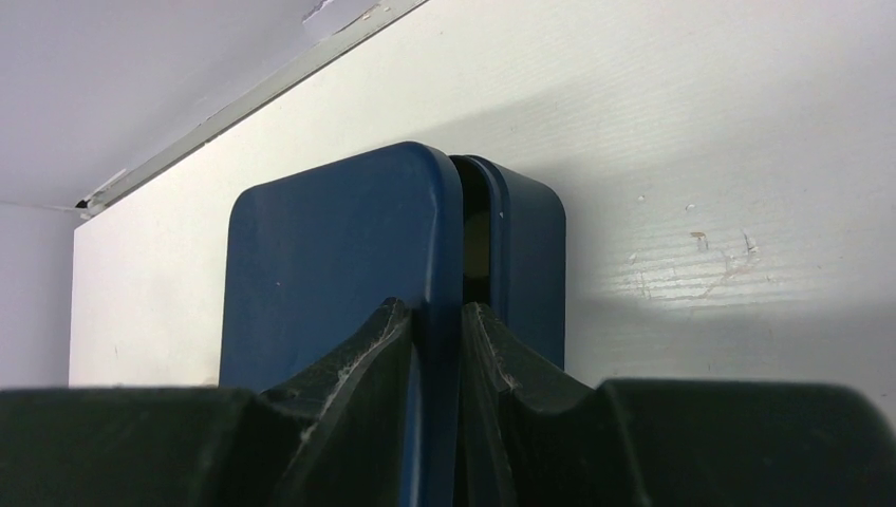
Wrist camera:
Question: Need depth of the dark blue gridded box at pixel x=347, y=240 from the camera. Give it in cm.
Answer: 17.5 cm

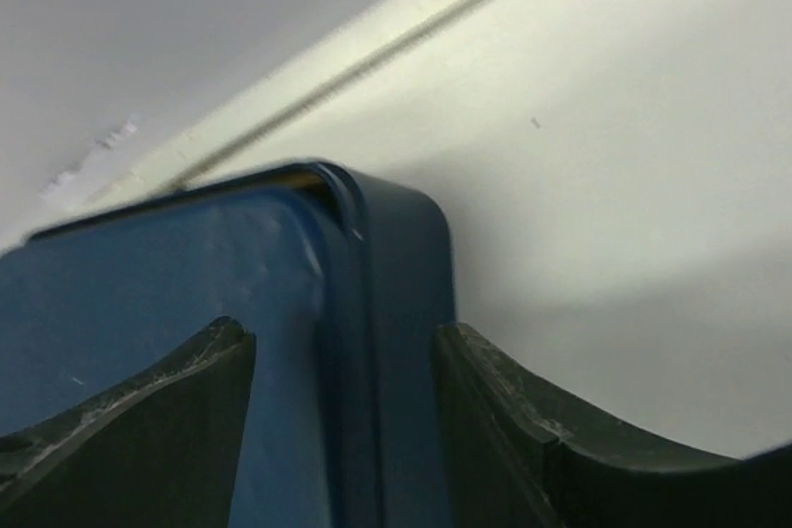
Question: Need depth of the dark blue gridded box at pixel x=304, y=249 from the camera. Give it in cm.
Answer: 16.2 cm

